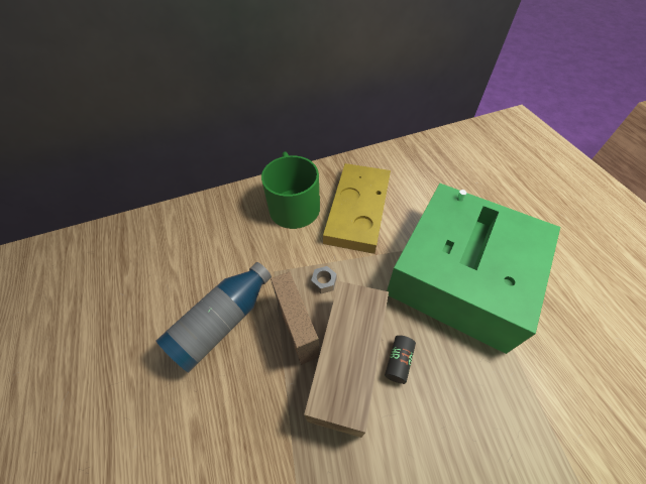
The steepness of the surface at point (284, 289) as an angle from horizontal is 0°.
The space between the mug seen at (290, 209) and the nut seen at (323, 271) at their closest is 3.6 in.
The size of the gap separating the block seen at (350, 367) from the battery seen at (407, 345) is 0.5 in.
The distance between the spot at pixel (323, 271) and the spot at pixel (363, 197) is 5.9 in.
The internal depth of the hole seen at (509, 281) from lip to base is 0.3 in.
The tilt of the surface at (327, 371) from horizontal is 0°.
